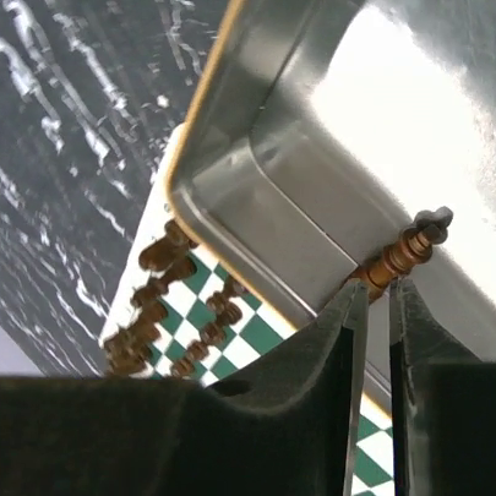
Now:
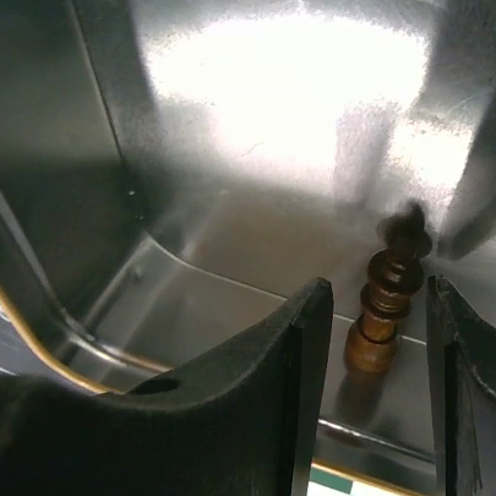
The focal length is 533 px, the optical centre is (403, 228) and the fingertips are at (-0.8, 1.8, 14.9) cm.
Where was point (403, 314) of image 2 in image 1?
[402, 273]
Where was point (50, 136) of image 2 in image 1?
[255, 55]
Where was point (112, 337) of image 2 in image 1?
[203, 198]
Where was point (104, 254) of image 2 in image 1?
[221, 140]
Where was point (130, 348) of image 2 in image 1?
[212, 211]
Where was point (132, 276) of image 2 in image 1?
[229, 163]
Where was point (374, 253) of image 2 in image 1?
[407, 227]
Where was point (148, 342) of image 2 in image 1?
[224, 213]
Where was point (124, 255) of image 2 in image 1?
[230, 146]
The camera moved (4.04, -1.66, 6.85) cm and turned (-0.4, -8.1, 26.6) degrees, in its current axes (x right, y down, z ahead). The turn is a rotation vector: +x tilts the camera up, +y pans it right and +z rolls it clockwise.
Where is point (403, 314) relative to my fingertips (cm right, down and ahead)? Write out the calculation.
In image 1: (402, 273)
Lens distortion: small
With the camera's turn undone = (402, 273) rotated by (0.4, 8.1, -26.6) degrees = (495, 248)
Parallax in x = 495 - 403 = 92 px
Pixels from centre = 495 - 403 = 92 px
Depth = (focal length * move right - pixels from centre * move ahead) / parallax = (533 * 4.04 - 92 * 6.85) / 92 = (2153.32 - 630.2) / 92 = 1523.12 / 92 = 16.6 cm
Right of the camera = (x - centre x) * depth / focal length = (403 - 403) * 16.6 / 533 = 0.0 cm
Down from the camera = (y - centre y) * depth / focal length = (314 - 228) * 16.6 / 533 = 2.7 cm
Offset = (right, down, depth) - fingertips = (0.0, 2.7, 16.6) - (-0.8, 1.8, 14.9) = (0.8, 0.9, 1.7) cm
Between the fingers? maybe
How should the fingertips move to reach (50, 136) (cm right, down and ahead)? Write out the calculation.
In image 1: (255, 55)
Lens distortion: small
With the camera's turn undone = (255, 55) rotated by (0.4, 8.1, -26.6) degrees = (271, 122)
Parallax in x = 271 - 50 = 221 px
Pixels from centre = 271 - 403 = -132 px
Depth = (focal length * move right - pixels from centre * move ahead) / parallax = (533 * 4.04 - (-132) * 6.85) / 221 = (2153.32 - (-904.2)) / 221 = 3057.52 / 221 = 13.8 cm
Right of the camera: about -9.3 cm
Down from the camera: about -2.4 cm
Offset = (right, down, depth) - fingertips = (-9.3, -2.4, 13.8) - (-0.8, 1.8, 14.9) = (-8.5, -4.2, -1.1) cm
Between the fingers? no
